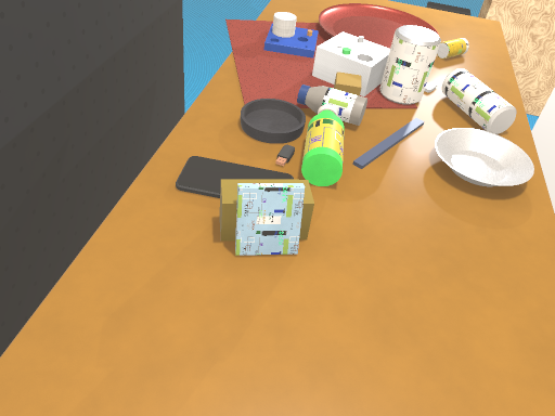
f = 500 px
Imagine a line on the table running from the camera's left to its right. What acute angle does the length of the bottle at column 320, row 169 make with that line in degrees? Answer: 83°.
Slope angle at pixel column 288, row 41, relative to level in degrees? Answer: 4°.
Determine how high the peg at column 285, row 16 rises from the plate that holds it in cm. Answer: 3.3 cm.
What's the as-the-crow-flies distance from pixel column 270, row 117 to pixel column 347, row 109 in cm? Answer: 11.8 cm.
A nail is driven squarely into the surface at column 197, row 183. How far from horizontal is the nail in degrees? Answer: 88°.
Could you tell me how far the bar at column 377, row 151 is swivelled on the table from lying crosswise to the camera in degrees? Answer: 49°.
